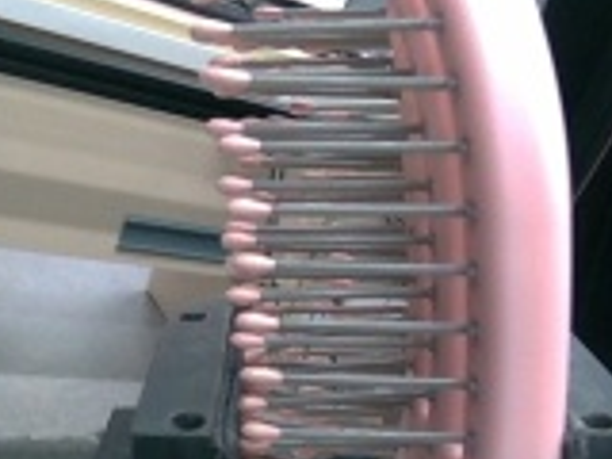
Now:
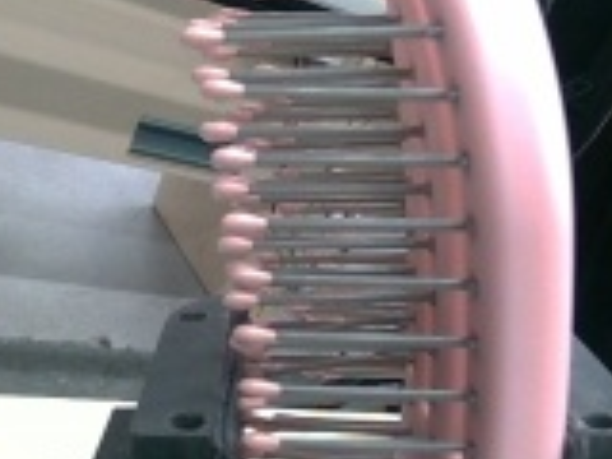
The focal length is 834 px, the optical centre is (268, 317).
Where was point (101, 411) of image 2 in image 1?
out of view
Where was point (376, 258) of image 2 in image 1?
moved
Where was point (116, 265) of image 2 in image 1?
[113, 355]
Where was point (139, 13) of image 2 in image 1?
[121, 120]
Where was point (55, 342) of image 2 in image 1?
[53, 439]
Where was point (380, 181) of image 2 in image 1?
moved
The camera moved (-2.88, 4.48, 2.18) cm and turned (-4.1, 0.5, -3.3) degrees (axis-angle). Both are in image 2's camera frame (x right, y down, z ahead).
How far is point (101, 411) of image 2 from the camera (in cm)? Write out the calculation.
Same point in image 1: out of view, so can't triangulate
Depth ~ 36.3 cm
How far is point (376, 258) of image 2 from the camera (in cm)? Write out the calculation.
Same point in image 1: it moved, so can't triangulate
Depth ~ 8.9 cm
